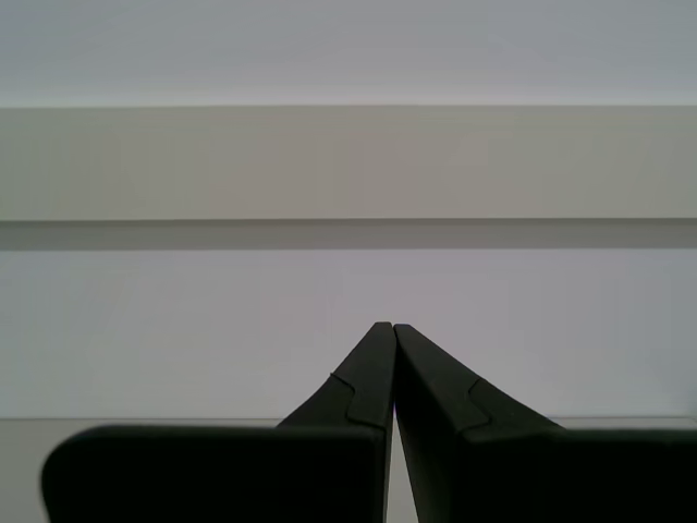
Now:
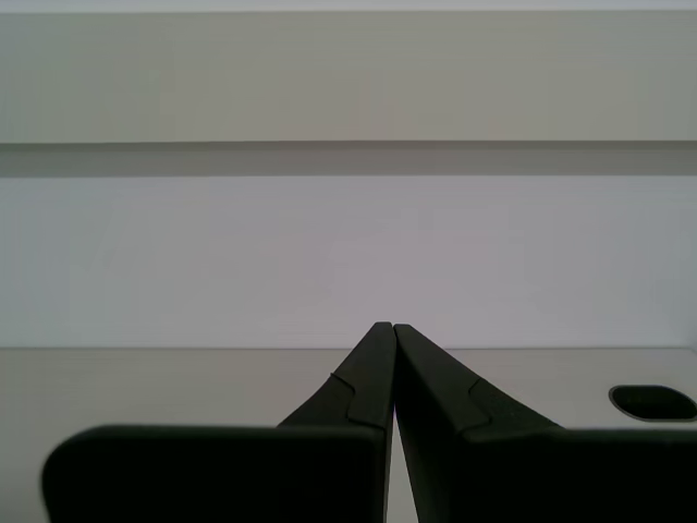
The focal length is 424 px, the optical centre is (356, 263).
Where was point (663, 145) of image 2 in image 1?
[657, 219]
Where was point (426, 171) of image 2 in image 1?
[424, 245]
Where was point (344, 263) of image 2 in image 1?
[344, 334]
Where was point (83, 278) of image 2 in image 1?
[81, 349]
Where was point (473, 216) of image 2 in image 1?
[471, 288]
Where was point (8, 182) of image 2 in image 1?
[10, 257]
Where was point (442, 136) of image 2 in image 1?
[440, 215]
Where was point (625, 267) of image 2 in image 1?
[625, 336]
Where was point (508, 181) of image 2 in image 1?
[505, 254]
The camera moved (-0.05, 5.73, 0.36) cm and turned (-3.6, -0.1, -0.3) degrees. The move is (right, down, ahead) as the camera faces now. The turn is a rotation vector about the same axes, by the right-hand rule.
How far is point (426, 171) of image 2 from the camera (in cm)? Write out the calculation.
Same point in image 1: (424, 245)
Lens distortion: small
With the camera's turn undone = (424, 245) rotated by (3.6, 0.1, 0.3) degrees = (425, 219)
Disparity in y = 219 - 171 = 48 px
Pixels from centre = 219 - 263 = -44 px
Depth = (focal length * move down - pixels from centre * move ahead) / disparity = (424 * 5.73 - (-44) * 0.36) / 48 = (2429.52 - (-15.84)) / 48 = 2445.36 / 48 = 50.9 cm
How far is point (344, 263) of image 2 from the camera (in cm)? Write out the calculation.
Same point in image 1: (344, 334)
Lens distortion: small
With the camera's turn undone = (344, 334) rotated by (3.6, 0.1, 0.3) degrees = (345, 307)
Disparity in y = 307 - 263 = 44 px
Pixels from centre = 307 - 263 = 44 px
Depth = (focal length * move down - pixels from centre * move ahead) / disparity = (424 * 5.73 - 44 * 0.36) / 44 = (2429.52 - 15.84) / 44 = 2413.68 / 44 = 54.9 cm
